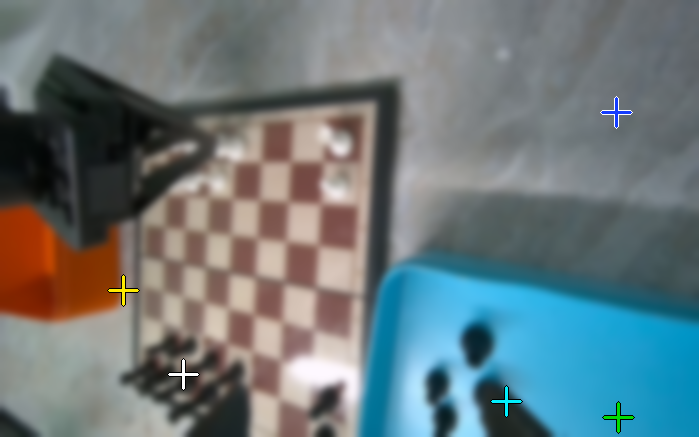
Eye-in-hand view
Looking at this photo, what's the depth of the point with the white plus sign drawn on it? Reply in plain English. Roughly 29.8 cm from the viewpoint.
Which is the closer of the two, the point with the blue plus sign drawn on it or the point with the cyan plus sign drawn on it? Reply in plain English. The point with the cyan plus sign drawn on it is the nearer one.
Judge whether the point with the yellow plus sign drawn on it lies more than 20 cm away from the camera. Yes
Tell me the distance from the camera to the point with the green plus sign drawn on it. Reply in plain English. It's 16.0 cm away.
